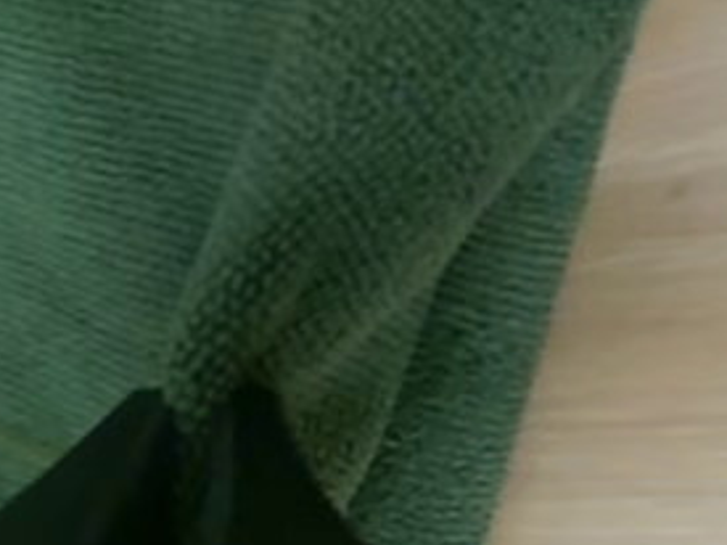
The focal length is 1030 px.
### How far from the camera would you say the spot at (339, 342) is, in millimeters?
130 mm

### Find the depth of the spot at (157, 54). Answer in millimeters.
154 mm

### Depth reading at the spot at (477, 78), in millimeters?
127 mm

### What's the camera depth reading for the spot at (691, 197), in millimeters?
157 mm

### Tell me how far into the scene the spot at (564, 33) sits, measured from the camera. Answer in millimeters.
129 mm

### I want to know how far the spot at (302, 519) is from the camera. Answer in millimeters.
92 mm

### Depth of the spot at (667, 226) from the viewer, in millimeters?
159 mm

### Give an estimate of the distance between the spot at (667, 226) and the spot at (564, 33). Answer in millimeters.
43 mm

